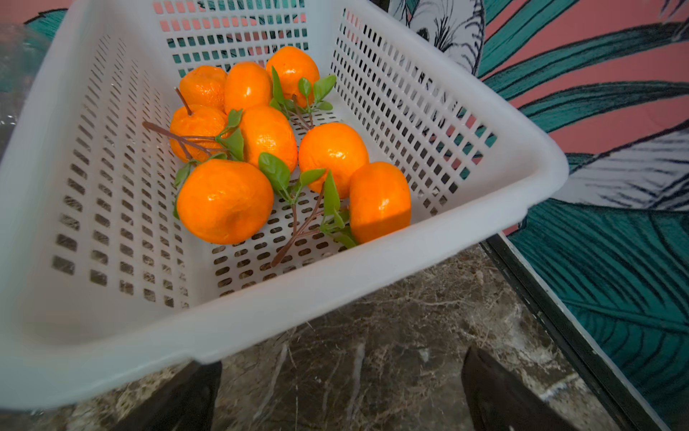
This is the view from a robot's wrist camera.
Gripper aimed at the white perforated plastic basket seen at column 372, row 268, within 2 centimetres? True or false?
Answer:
false
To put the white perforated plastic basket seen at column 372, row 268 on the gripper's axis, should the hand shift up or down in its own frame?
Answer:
up
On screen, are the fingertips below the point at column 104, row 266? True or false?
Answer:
true
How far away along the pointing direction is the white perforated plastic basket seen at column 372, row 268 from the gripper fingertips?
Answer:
1.6 centimetres
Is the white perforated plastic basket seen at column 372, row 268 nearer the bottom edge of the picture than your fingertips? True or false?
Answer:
false
